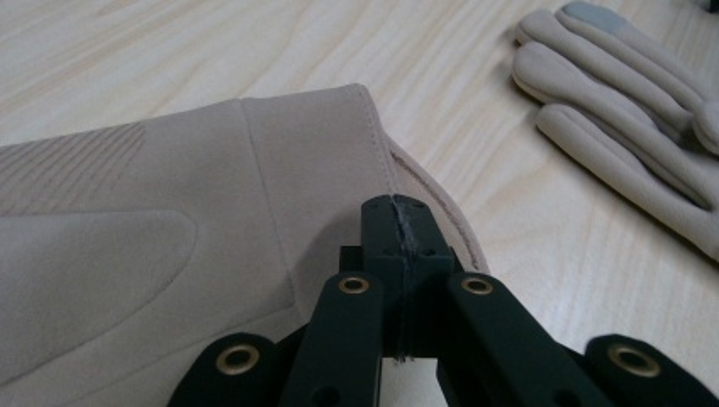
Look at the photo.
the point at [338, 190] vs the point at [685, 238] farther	the point at [685, 238]
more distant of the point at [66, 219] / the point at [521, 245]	the point at [521, 245]
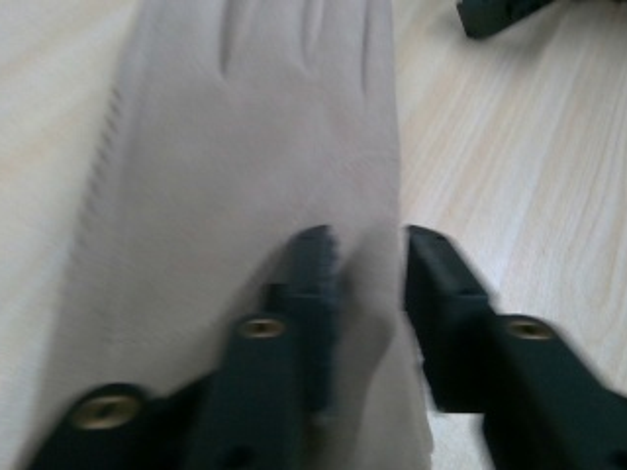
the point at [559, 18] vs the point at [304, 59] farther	the point at [559, 18]
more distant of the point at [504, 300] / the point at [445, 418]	the point at [504, 300]
